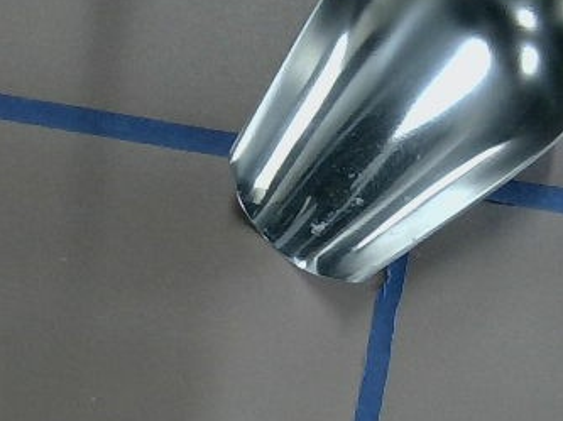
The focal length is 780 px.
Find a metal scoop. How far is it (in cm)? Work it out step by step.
Location: (426, 85)
Endpoints: (311, 13), (533, 161)
Apparent size = sqrt((533 - 311)^2 + (161 - 13)^2) = 267 px
Real size: about 9.7 cm
Distance = focal length * real size / apparent size = 780 * 9.7 / 267 = 28.3 cm
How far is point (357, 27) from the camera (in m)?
0.288
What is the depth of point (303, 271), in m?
0.320
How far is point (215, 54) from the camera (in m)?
0.314
